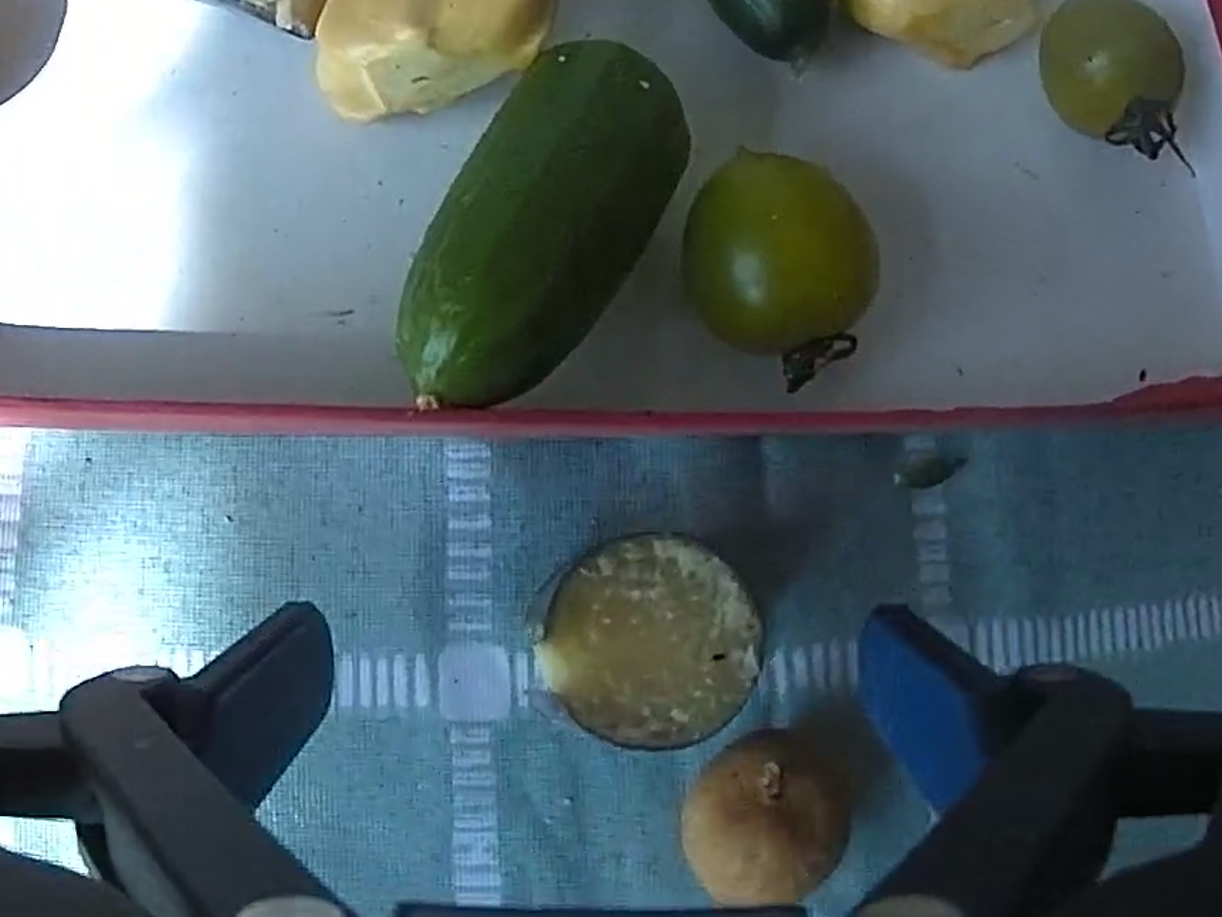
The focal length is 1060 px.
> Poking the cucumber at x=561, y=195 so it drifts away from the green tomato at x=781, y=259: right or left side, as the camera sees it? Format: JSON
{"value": "right"}
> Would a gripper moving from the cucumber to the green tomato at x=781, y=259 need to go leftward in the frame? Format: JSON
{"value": "no"}
